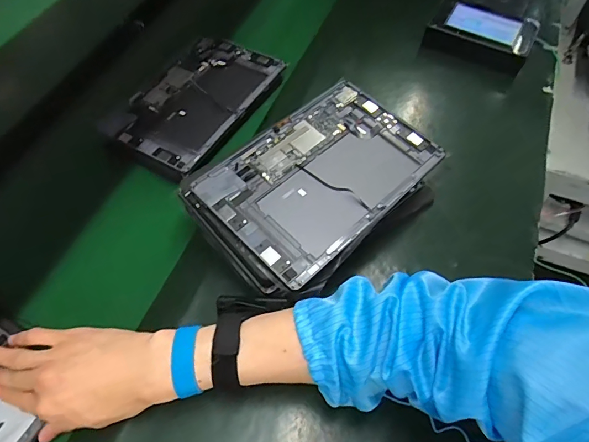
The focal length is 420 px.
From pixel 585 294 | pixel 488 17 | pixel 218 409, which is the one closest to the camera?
pixel 585 294

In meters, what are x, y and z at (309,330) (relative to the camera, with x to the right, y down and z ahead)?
(0.012, 0.087, 0.332)

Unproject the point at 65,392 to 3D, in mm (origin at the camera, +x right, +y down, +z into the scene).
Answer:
(-187, 140, 341)

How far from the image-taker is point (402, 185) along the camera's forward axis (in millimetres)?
475

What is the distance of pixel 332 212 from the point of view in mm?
452

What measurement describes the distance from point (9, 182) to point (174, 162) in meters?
0.297

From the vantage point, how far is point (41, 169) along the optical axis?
2.216ft

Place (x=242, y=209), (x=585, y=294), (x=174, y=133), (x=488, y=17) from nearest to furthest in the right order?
(x=585, y=294) → (x=242, y=209) → (x=174, y=133) → (x=488, y=17)

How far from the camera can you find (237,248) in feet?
1.400

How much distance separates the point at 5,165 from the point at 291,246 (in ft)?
1.646

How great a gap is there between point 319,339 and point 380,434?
15.5cm

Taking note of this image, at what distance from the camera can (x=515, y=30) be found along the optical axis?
0.690 meters

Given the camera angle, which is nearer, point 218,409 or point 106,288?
point 218,409

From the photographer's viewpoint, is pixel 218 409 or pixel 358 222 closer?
pixel 218 409

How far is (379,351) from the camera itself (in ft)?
1.043

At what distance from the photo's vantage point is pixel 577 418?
0.231 meters

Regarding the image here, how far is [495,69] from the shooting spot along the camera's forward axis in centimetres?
68.3

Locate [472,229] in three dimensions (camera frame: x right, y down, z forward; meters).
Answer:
(0.231, 0.010, 0.544)

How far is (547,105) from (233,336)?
615mm

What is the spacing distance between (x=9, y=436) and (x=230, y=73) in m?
0.531

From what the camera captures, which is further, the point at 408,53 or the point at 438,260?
the point at 408,53

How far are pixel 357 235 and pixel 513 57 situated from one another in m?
0.460

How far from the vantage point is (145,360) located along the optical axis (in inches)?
13.57
